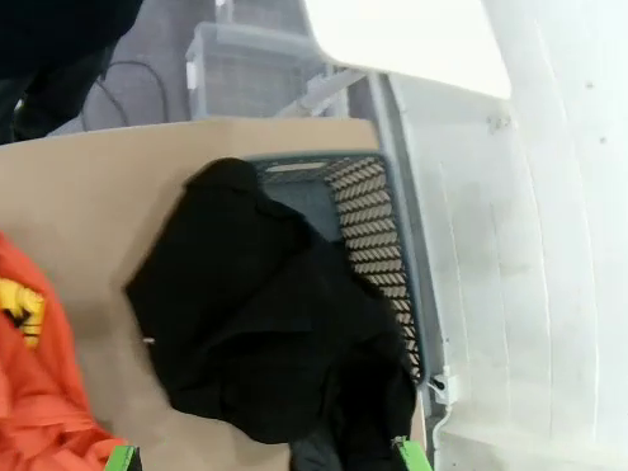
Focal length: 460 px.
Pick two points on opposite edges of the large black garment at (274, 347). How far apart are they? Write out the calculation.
True size ≈ 21.3 cm
Edge pixels: (209, 417), (349, 268)
Size in pixels = √((349 − 209)² + (417 − 268)²) = 204 px
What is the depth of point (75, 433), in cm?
44.1
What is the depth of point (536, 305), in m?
1.432
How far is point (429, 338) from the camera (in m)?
1.888
